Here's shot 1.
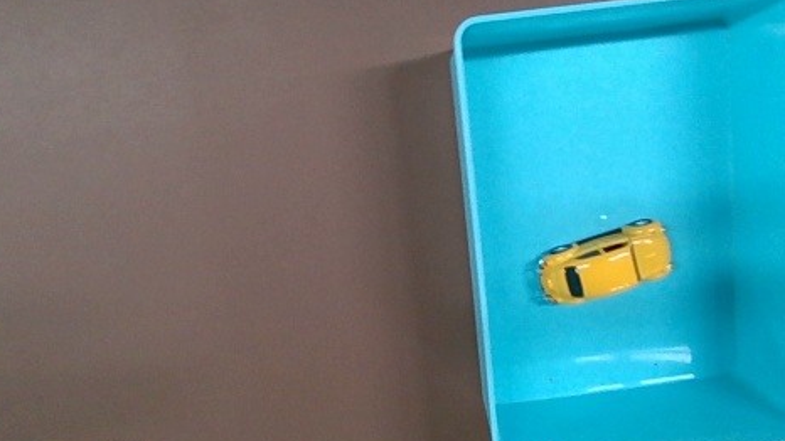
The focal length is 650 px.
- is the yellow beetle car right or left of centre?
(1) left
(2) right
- 2
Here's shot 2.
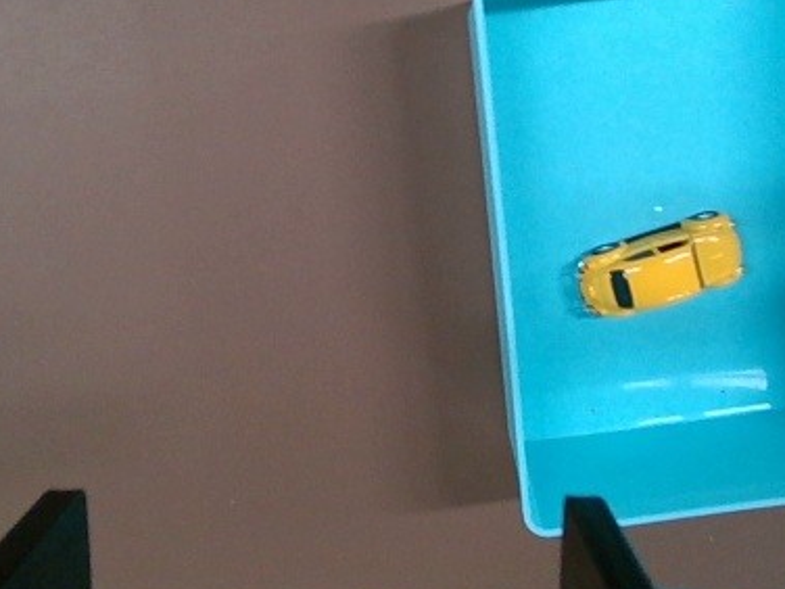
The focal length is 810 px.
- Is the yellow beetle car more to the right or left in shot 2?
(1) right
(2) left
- 1
